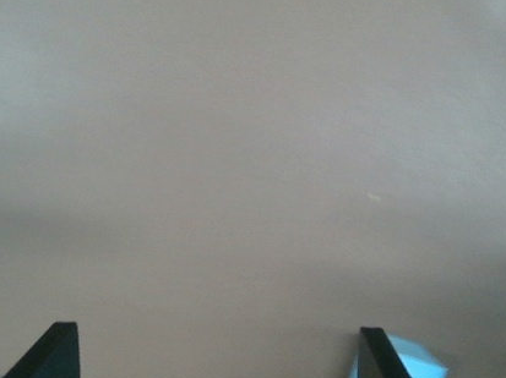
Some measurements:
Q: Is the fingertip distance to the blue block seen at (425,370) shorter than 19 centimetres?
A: No.
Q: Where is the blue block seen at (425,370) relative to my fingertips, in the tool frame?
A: Right: 19.7 centimetres, down: 17.5 centimetres, forward: 32.2 centimetres.
